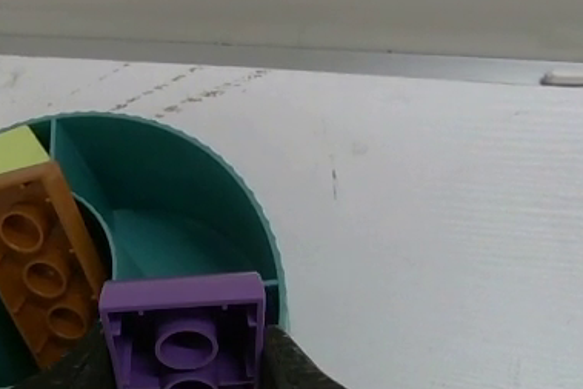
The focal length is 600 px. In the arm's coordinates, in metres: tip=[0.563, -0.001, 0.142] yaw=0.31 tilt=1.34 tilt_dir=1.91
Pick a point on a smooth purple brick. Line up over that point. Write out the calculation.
Smooth purple brick: pixel (182, 335)
Where the gripper would land: (188, 336)
Offset right in the picture ≈ 0.001 m
Offset up in the picture ≈ -0.004 m
Picture right, in the arm's axes = (cos(yaw), sin(yaw)) = (cos(0.31), sin(0.31)) = (0.952, 0.305)
Picture up, in the arm's axes = (-sin(yaw), cos(yaw)) = (-0.305, 0.952)
Move = offset right · picture right + offset up · picture up = 0.001 · (0.952, 0.305) + (-0.004) · (-0.305, 0.952) = (0.002, -0.004) m
Target = tip + move = (0.563, -0.001) + (0.002, -0.004) = (0.565, -0.005) m
Length of the move = √(0.002² + (-0.004)²) = 0.004 m
Lined up to begin with (within 0.02 m)? 0.004 < 0.02, so yes
